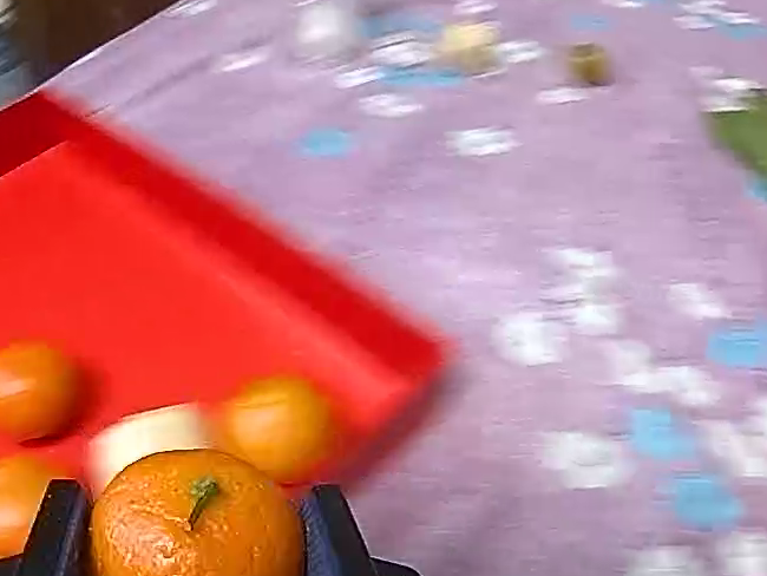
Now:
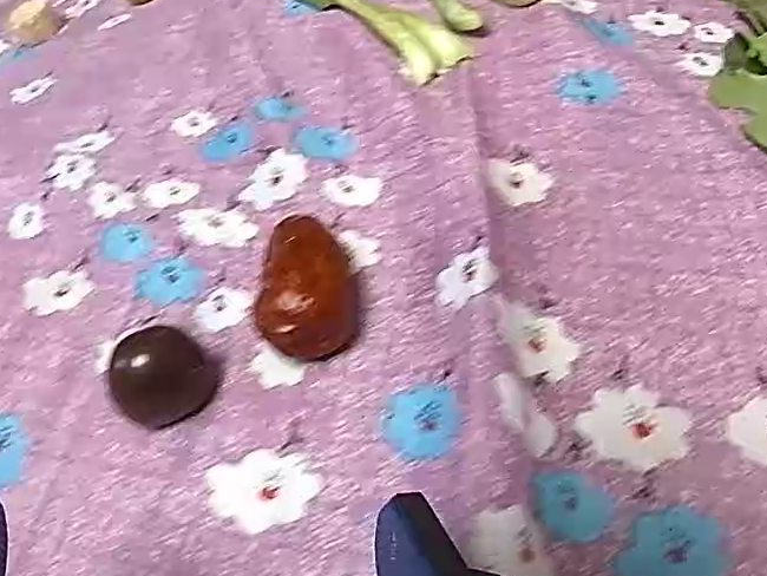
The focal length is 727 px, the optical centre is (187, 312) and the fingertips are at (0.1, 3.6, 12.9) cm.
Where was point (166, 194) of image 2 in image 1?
[689, 388]
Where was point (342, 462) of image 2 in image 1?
out of view
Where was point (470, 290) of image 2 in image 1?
out of view
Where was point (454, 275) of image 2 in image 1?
out of view
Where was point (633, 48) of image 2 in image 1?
out of view
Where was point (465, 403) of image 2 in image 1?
out of view
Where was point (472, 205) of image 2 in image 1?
out of view
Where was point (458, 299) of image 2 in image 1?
out of view
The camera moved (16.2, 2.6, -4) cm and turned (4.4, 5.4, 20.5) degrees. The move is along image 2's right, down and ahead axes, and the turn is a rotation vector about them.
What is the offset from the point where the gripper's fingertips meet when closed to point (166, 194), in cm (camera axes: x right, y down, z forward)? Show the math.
Same point in image 1: (689, 388)
Lens distortion: too large to triangulate
Estimated depth ≈ 26.2 cm
Right of the camera = (x − centre x) × depth ÷ focal length = (166 − 187) × 26.2 ÷ 727 = -0.8 cm
Down from the camera = (y − centre y) × depth ÷ focal length = (194 − 312) × 26.2 ÷ 727 = -4.3 cm
From the fingertips = (right, down, depth) − fingertips = (-0.8, -4.3, 26.2) − (0.1, 3.6, 12.9) = (-0.9, -7.9, 13.3) cm
Between the fingers? no
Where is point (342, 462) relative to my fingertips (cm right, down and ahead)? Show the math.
Same point in image 1: out of view, so can't triangulate
Estimated depth ≈ 16.7 cm
Right of the camera = (x − centre x) × depth ÷ focal length = (342 − 187) × 16.7 ÷ 727 = 3.6 cm
Down from the camera = (y − centre y) × depth ÷ focal length = (462 − 312) × 16.7 ÷ 727 = 3.4 cm
From the fingertips = (right, down, depth) − fingertips = (3.6, 3.4, 16.7) − (0.1, 3.6, 12.9) = (3.5, -0.2, 3.8) cm
Between the fingers? no
